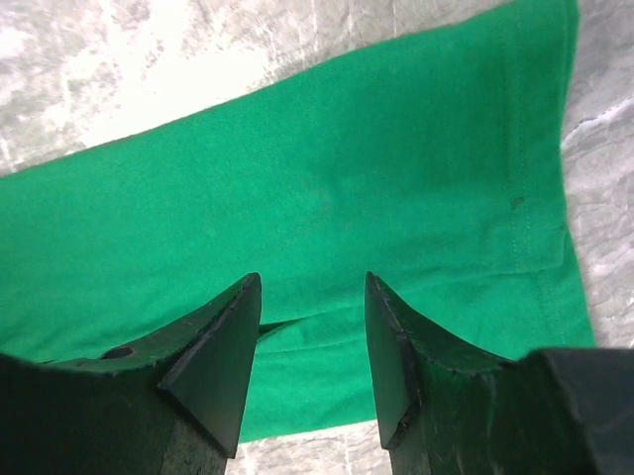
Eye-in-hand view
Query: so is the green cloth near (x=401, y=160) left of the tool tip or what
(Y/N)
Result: N
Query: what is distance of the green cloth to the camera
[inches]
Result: approximately 7 inches
